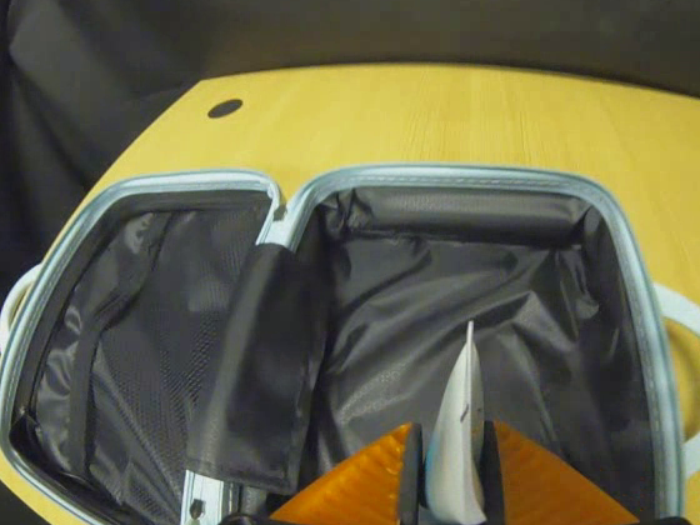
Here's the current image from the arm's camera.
Relative to the camera, is the point at (520,379) nearer than the point at (269,94)?
A. No
B. Yes
B
Now determine: the point at (369,264) or the point at (254,483), which is farther from the camera?
A. the point at (369,264)
B. the point at (254,483)
A
Tell me how far into the scene the point at (660,6) sits, measured from the camera.
A. 0.455 m
B. 0.316 m
B
If I'm looking through this camera, how far away is the point at (428,231)?
A. 0.296 m
B. 0.511 m
C. 0.883 m
A
